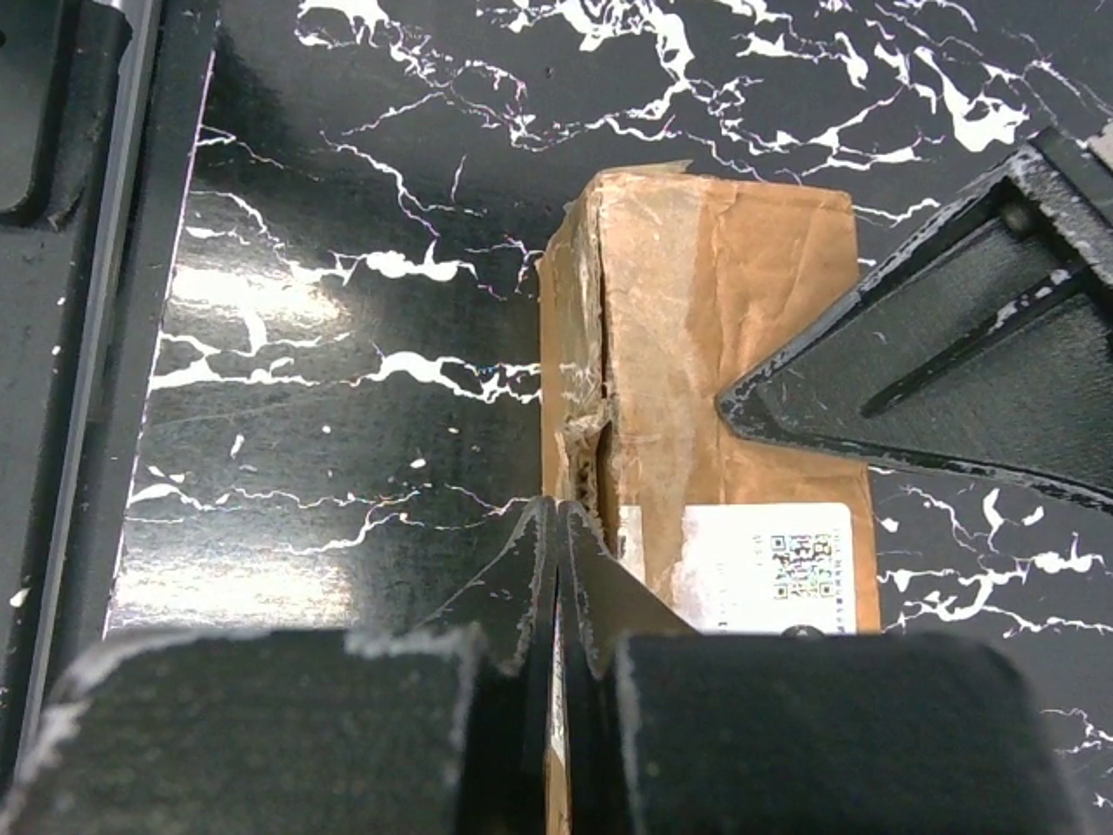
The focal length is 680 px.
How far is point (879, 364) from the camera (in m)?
0.147
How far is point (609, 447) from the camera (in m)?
0.162
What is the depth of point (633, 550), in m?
0.158
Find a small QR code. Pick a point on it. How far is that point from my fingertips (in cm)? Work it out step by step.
Where the fingertips would meet: pixel (555, 513), depth ≈ 14.9 cm
Small QR code: pixel (806, 566), depth ≈ 17.0 cm
Forward = object depth − fingertip depth = 17.0 − 14.9 = 2.1 cm
Right of the fingertips ≈ 6.2 cm
Down from the fingertips ≈ 1.6 cm
Total distance = √(forward² + right² + down²) = √(2.1² + 6.2² + 1.6²) = 6.7 cm
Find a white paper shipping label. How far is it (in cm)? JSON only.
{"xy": [762, 566], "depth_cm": 16.9}
